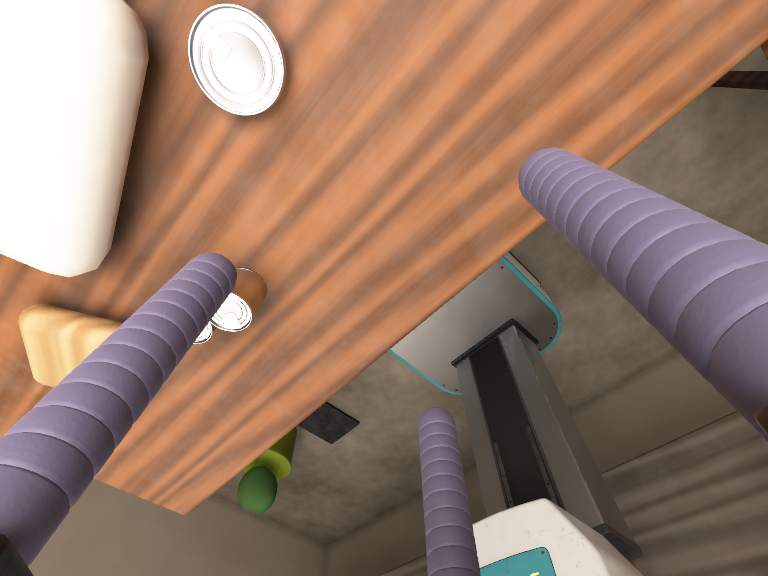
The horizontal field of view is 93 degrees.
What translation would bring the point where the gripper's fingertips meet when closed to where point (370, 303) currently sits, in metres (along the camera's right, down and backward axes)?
(-0.022, 0.016, -0.345)

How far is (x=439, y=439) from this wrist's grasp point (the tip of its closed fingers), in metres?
0.062

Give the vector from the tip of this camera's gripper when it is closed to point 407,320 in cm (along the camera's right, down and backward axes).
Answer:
(2.8, 4.0, -35.9)

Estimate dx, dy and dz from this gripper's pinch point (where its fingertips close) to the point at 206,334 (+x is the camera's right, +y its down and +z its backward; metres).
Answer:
(-0.224, 0.053, -0.306)

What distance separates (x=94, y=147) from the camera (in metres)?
0.327

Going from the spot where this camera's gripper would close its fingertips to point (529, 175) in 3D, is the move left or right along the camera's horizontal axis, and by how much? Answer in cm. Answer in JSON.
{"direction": "right", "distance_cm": 3.6}

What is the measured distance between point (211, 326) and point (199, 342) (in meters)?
0.034

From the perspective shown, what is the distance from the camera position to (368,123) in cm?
37.1

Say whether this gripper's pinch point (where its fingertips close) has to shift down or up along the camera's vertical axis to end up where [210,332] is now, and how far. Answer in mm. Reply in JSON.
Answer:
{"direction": "down", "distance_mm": 50}

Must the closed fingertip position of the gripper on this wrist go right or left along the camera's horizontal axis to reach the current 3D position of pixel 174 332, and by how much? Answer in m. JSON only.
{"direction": "left", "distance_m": 0.059}

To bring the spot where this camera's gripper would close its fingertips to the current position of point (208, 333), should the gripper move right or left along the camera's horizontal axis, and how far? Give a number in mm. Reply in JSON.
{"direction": "left", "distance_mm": 221}

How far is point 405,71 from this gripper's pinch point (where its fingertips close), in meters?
0.296

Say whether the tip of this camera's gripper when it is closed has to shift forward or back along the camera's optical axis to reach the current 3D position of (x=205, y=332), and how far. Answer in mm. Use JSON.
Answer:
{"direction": "forward", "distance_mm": 304}

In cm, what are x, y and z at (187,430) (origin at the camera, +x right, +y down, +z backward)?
(-34.6, 25.1, -63.6)

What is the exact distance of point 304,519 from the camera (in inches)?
91.76

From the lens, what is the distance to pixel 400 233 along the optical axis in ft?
1.420

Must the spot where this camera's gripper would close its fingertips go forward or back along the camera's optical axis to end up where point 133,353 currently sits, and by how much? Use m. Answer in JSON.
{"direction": "back", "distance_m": 0.058}

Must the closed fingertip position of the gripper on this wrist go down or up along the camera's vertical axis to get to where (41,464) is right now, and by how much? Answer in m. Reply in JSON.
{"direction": "down", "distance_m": 0.025}
